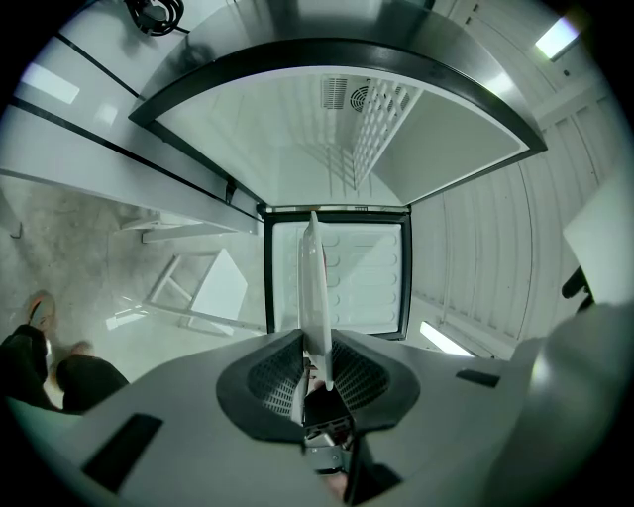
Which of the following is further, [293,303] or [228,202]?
[293,303]

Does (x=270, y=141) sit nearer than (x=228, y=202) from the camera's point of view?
No

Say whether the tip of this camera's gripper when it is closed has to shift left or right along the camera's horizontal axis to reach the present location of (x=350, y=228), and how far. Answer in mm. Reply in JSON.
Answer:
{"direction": "right", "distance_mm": 92}

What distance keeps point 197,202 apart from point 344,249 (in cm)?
37.1

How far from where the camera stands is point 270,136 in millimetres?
358

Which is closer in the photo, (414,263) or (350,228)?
(350,228)

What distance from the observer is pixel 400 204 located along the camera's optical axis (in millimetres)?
418

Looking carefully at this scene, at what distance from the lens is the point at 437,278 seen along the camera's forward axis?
6.885 feet

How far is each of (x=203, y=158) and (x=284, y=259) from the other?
0.32m

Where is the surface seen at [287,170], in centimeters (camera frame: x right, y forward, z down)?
(-8.6, 42.1, -25.8)

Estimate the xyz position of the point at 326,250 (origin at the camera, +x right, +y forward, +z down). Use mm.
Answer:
(31, 436, -14)

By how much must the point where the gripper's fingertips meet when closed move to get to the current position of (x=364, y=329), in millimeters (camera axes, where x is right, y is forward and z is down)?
(142, 319, 179)

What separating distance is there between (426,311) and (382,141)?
121.48 inches

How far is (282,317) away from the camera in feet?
1.39

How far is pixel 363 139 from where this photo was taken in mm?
295

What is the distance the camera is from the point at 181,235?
1.731ft

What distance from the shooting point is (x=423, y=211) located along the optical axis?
245.4cm

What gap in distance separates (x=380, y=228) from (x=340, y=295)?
0.23 metres

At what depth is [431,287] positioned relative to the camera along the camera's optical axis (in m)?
2.24

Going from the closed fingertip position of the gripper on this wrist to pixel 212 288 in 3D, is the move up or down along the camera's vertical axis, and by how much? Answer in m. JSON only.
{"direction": "down", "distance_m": 0.122}

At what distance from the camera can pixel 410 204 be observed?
0.41 m

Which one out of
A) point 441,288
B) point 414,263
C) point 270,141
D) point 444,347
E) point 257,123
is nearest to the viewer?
point 257,123

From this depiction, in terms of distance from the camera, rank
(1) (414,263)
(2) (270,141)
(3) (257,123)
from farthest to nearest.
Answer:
(1) (414,263), (2) (270,141), (3) (257,123)

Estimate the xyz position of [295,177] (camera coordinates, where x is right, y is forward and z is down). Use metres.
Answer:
(-0.061, 0.422, -0.234)

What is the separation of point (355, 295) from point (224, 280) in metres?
0.74

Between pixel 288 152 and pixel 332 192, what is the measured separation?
0.19 meters

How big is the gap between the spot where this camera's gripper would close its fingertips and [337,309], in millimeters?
348
